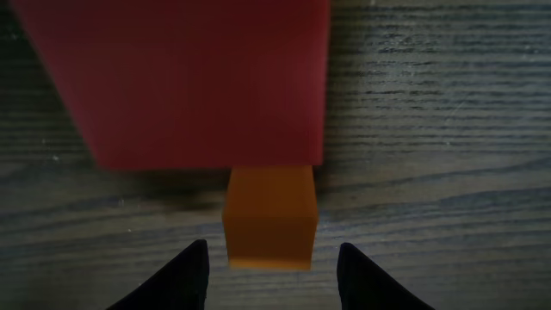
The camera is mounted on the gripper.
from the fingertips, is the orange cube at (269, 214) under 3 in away yes
